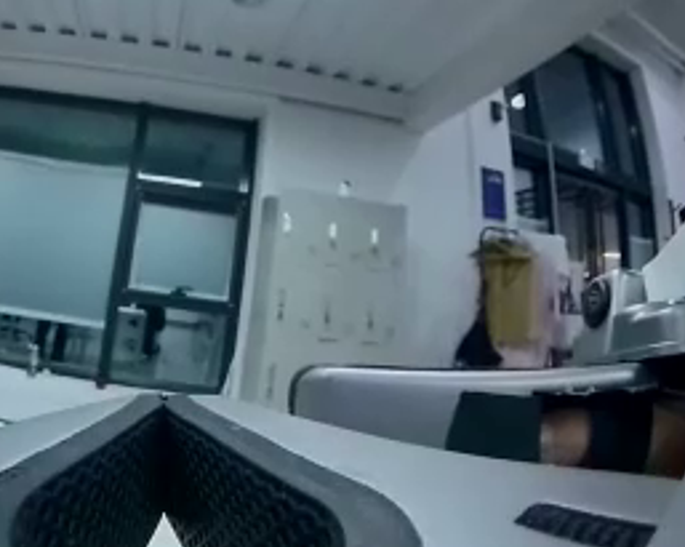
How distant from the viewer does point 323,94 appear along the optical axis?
298.6 cm

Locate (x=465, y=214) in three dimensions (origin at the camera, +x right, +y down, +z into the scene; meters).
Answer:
(1.051, -0.469, 3.665)

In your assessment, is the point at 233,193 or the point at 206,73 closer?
the point at 206,73

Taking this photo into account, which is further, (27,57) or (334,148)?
(334,148)

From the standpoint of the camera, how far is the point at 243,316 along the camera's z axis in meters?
2.879

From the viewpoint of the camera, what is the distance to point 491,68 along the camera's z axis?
2.558 metres

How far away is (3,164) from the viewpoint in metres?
2.170

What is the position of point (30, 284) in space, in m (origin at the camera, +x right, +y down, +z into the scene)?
(-2.143, 0.167, 2.292)

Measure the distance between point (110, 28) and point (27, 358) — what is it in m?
2.510

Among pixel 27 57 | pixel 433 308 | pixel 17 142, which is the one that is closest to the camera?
pixel 27 57

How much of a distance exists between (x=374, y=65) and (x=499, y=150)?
1631 mm

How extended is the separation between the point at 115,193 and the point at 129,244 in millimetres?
408

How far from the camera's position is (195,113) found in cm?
292.7

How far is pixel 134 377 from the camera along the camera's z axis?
268.9 centimetres

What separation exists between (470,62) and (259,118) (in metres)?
1.592

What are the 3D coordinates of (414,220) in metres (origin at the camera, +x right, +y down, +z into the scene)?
(0.575, -0.410, 3.413)

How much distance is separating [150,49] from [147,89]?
0.302m

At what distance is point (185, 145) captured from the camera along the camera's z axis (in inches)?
114.20

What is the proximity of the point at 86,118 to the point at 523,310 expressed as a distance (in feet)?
11.827

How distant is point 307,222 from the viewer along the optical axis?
2.487 meters

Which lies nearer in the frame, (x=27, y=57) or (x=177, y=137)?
(x=27, y=57)

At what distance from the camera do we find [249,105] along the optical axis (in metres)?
2.852

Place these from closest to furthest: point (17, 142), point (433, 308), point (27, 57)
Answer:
point (27, 57)
point (17, 142)
point (433, 308)
